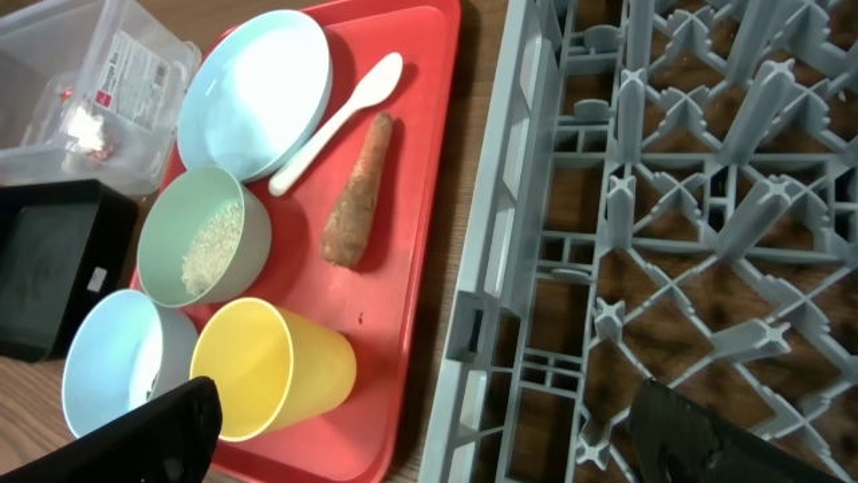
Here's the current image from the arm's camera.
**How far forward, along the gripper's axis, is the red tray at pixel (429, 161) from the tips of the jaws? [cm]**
The red tray at pixel (429, 161) is 23.5 centimetres ahead.

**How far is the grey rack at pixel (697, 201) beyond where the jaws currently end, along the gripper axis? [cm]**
15.2 centimetres along the approach axis.

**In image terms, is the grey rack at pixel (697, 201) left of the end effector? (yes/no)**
No.

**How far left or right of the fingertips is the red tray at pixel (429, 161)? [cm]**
Approximately 0.2 centimetres to the right.

